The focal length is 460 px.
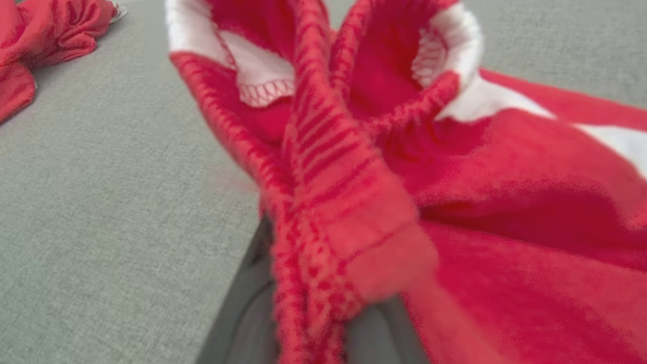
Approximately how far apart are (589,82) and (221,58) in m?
0.196

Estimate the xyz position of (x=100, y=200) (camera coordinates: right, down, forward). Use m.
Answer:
(-0.133, 0.011, 0.267)

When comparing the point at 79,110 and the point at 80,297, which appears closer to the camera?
the point at 80,297

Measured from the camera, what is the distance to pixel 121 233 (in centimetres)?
24.4

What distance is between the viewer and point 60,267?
24.3 cm

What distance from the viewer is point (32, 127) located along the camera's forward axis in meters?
0.356

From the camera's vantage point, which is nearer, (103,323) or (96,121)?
(103,323)

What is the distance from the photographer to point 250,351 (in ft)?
0.216

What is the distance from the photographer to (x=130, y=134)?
11.93 inches

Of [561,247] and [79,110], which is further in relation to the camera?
[79,110]

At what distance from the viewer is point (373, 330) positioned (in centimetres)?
7.0

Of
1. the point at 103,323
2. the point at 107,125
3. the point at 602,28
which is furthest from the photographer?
the point at 107,125

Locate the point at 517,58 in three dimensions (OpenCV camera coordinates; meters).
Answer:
(0.107, -0.068, 0.248)

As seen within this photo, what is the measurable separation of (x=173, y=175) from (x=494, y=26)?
0.700 feet

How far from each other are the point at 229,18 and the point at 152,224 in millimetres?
164

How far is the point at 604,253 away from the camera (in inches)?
4.84

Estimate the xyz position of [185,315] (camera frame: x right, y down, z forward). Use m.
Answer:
(-0.062, 0.059, 0.201)

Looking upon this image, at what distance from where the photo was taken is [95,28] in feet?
1.426

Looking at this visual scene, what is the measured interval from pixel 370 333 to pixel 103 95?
13.68 inches

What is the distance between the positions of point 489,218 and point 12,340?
237 mm

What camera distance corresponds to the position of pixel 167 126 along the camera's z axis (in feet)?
0.970

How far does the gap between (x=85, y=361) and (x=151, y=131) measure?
14.9cm

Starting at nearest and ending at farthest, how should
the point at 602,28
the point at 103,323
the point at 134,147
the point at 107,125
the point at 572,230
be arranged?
1. the point at 572,230
2. the point at 103,323
3. the point at 602,28
4. the point at 134,147
5. the point at 107,125
